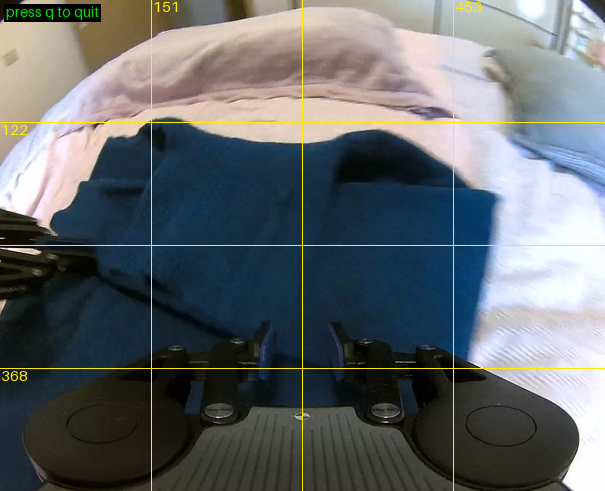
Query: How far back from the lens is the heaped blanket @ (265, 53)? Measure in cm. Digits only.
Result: 32.9
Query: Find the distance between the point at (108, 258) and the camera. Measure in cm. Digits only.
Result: 17.8
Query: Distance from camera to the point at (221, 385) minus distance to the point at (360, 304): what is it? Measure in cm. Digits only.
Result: -7.9
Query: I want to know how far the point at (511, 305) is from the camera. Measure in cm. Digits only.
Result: 14.6
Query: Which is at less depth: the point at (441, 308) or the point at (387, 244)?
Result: point at (441, 308)
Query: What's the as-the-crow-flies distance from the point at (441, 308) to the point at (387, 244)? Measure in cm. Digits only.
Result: 5.1
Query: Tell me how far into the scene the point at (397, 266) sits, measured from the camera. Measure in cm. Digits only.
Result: 15.8
